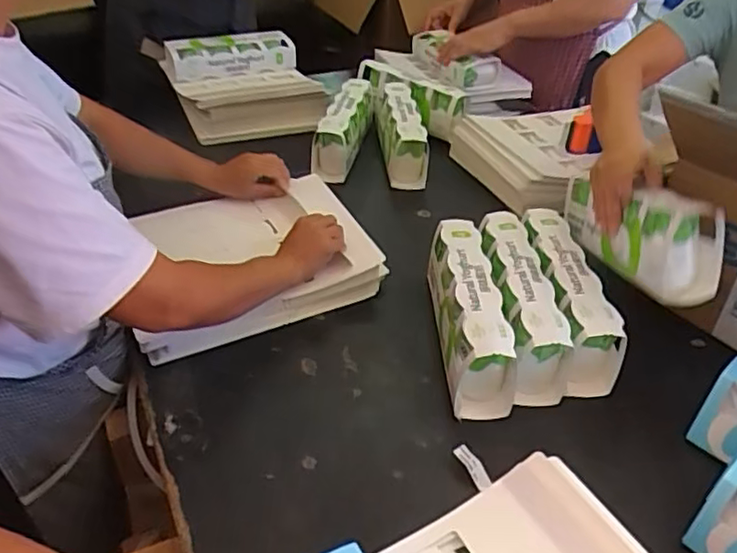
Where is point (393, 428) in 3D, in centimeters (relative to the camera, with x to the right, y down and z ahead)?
(2.7, 16.6, 68.3)

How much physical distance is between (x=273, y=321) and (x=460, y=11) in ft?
3.960

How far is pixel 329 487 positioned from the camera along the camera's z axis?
640 millimetres

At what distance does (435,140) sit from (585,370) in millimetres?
636

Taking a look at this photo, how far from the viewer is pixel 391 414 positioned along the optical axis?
700mm

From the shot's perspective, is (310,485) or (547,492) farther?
(310,485)

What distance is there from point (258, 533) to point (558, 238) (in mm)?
517

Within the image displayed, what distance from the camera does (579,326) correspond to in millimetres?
699

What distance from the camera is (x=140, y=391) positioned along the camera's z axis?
74.2cm

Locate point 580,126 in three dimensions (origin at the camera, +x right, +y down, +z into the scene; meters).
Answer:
(0.383, -0.270, 1.130)

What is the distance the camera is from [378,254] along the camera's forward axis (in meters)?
0.851

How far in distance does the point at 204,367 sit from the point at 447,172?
2.023 feet

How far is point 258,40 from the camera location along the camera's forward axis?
4.375ft

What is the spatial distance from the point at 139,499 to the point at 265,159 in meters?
0.508

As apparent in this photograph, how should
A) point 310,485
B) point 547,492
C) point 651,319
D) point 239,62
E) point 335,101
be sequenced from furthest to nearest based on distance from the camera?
1. point 239,62
2. point 335,101
3. point 651,319
4. point 310,485
5. point 547,492

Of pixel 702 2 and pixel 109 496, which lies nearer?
pixel 109 496

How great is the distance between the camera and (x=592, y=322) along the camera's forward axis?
0.696 meters

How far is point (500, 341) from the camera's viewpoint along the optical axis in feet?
2.156

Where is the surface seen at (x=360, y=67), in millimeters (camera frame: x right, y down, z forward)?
(-18, -464, 1389)

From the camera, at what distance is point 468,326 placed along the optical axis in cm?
68.9

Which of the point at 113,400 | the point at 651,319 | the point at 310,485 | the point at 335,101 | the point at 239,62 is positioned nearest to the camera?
the point at 310,485

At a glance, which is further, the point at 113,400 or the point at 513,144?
the point at 513,144

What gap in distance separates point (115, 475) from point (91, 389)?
0.119 metres
